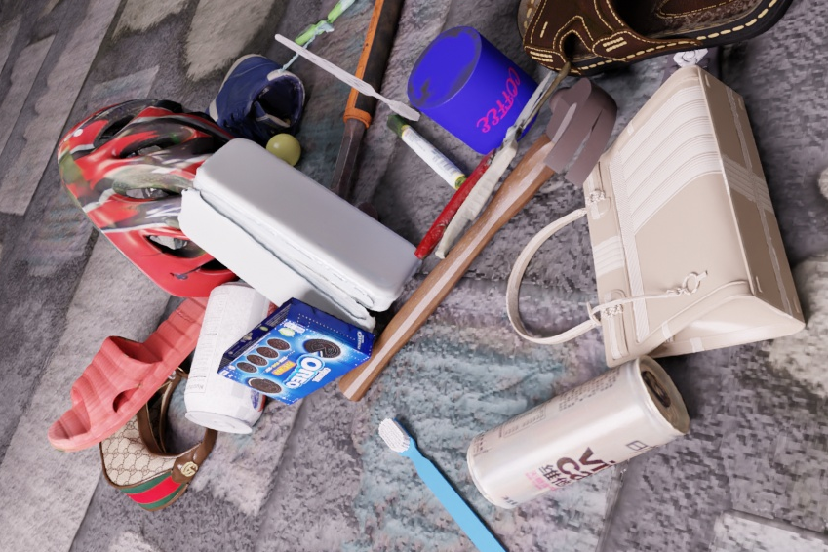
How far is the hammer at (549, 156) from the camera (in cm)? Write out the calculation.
Edges: (596, 84), (358, 400)
Physical size parallel to the image plane ≈ 31.8 cm
Apparent size = √((596 - 358)² + (400 - 84)²) = 396 px
Focal length ≈ 890 px
Depth = focal length · physical size / apparent size = 890 · 31.8 / 396 = 71.5 cm
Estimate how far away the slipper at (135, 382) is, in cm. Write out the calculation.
Edges: (198, 298), (61, 450)
Physical size parallel to the image plane ≈ 22.7 cm
Apparent size = √((198 - 61)² + (450 - 298)²) = 205 px
Depth = focal length · physical size / apparent size = 890 · 22.7 / 205 = 98.6 cm
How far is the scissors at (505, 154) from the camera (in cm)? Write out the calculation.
Edges: (566, 63), (424, 257)
Physical size parallel to the image plane ≈ 19.3 cm
Apparent size = √((566 - 424)² + (257 - 63)²) = 240 px
Depth = focal length · physical size / apparent size = 890 · 19.3 / 240 = 71.6 cm
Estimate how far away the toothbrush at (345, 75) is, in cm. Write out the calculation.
Edges: (274, 35), (419, 119)
Physical size parallel to the image plane ≈ 15.6 cm
Apparent size = √((419 - 274)² + (119 - 35)²) = 168 px
Depth = focal length · physical size / apparent size = 890 · 15.6 / 168 = 82.6 cm
